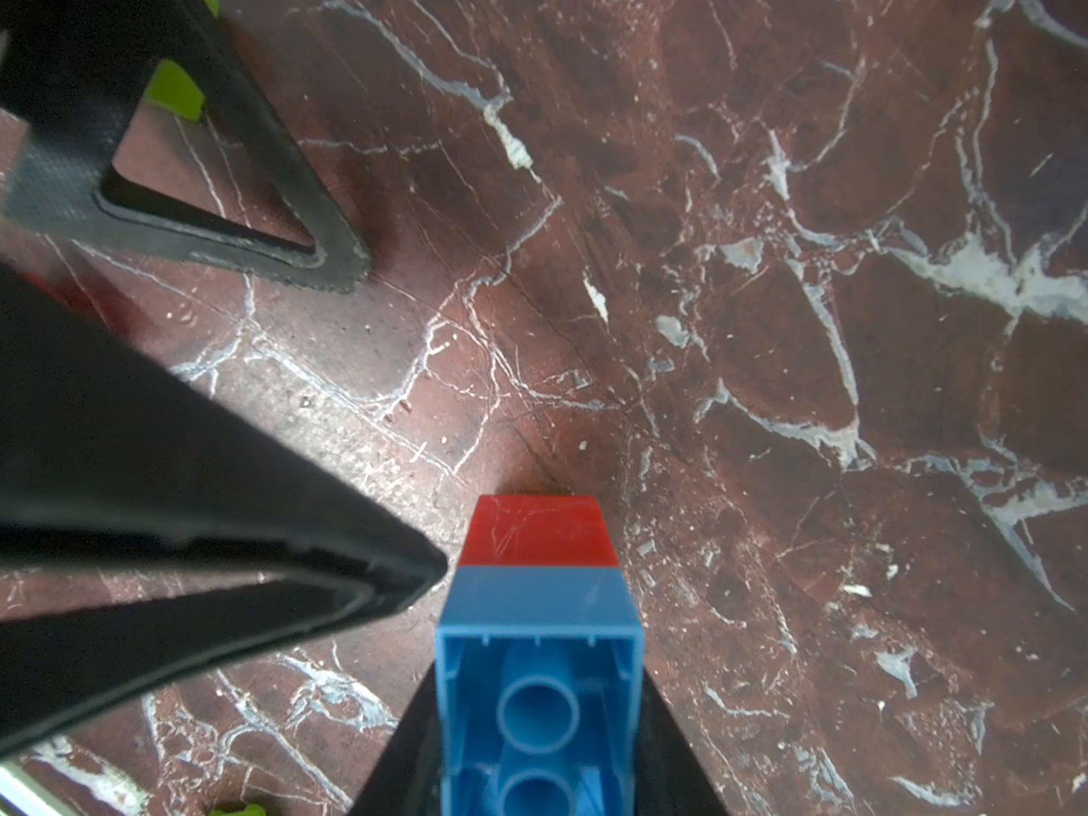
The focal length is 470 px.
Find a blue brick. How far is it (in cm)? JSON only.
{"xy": [566, 792], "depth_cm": 7.4}
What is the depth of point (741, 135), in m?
0.148
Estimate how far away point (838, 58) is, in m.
0.143
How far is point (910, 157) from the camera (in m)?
0.149
